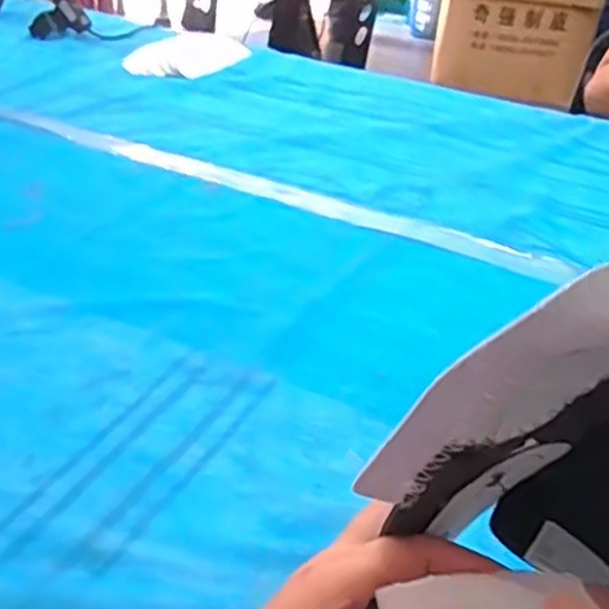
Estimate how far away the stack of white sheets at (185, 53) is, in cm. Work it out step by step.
Edges: (126, 56), (249, 55)
Actual size ≈ 19.6 cm
Size in the image = √((249 − 126)² + (56 − 55)²) = 123 px
Focal length ≈ 760 px
Distance from the camera = focal length × actual size ÷ size in the image = 760 × 19.6 ÷ 123 = 121.1 cm
